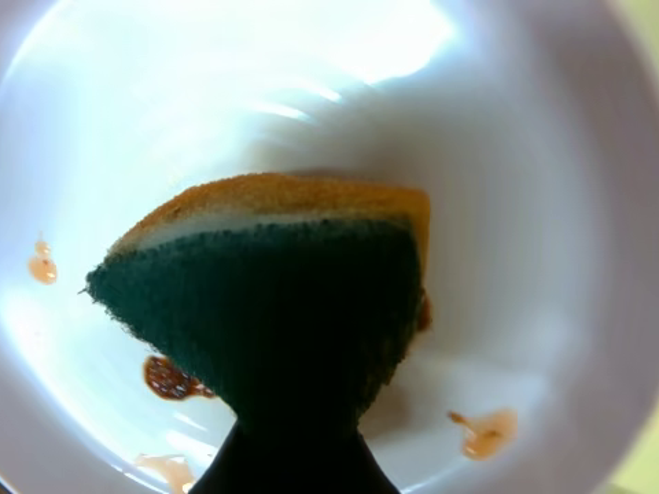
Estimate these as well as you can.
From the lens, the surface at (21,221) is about 117 millimetres away.
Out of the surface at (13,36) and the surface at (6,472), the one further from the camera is the surface at (6,472).
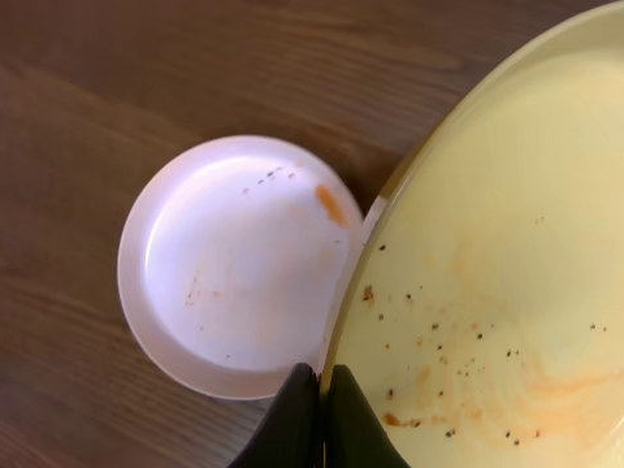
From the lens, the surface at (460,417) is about 129 millimetres away.
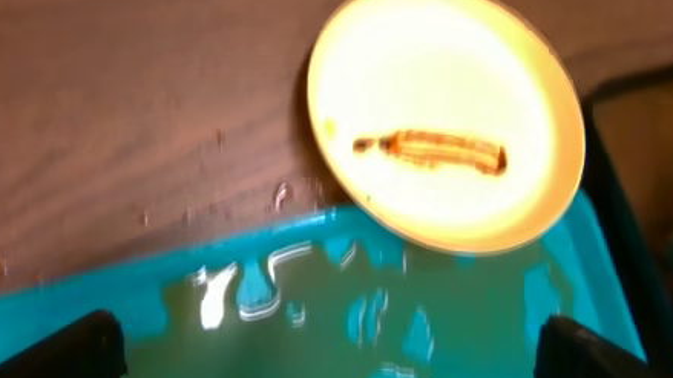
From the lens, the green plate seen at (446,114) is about 332 millimetres away.
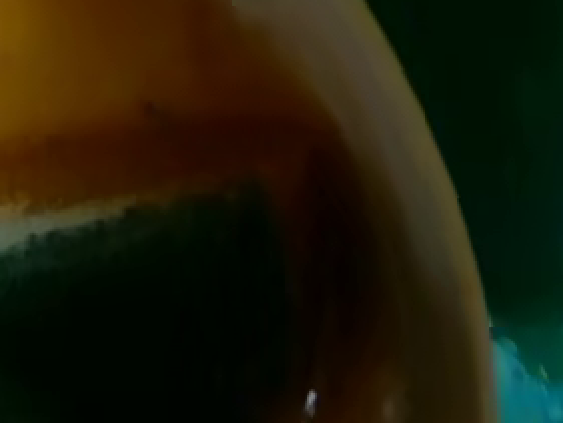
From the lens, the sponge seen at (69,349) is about 66 millimetres away.
